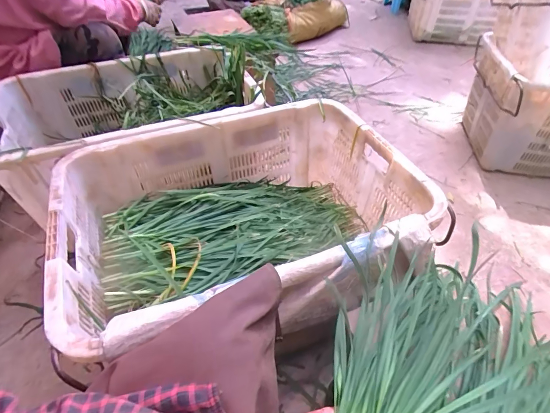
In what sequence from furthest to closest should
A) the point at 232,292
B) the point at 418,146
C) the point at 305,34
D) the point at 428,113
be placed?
the point at 305,34 → the point at 428,113 → the point at 418,146 → the point at 232,292

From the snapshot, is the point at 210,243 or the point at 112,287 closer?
the point at 112,287

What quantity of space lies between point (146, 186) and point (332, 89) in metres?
1.197

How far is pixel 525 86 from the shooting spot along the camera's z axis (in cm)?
94.1

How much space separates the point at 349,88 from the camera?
1745 millimetres

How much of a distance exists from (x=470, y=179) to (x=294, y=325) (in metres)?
0.984

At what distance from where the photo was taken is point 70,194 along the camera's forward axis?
0.657 m

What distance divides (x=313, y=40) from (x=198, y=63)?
1.399 m

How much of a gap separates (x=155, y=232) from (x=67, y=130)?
23.86 inches

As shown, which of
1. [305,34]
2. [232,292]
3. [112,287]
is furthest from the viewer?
[305,34]

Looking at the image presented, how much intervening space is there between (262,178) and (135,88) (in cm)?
47.5

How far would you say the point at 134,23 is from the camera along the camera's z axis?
108.9 centimetres

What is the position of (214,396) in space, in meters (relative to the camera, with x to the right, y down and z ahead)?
(-0.059, 0.189, 0.332)

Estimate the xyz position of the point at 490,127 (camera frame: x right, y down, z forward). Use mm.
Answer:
(752, -275, 1112)

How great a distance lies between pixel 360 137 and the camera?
31.78 inches

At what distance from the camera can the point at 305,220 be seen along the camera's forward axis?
859mm

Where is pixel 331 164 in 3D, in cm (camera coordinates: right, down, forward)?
(16.9, -12.3, 96.8)

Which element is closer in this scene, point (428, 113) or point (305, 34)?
point (428, 113)

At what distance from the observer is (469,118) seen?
4.386 ft

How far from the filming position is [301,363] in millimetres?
727

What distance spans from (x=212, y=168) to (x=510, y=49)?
105.5 cm

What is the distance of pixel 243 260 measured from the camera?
2.279ft

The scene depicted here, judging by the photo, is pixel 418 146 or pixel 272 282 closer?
pixel 272 282
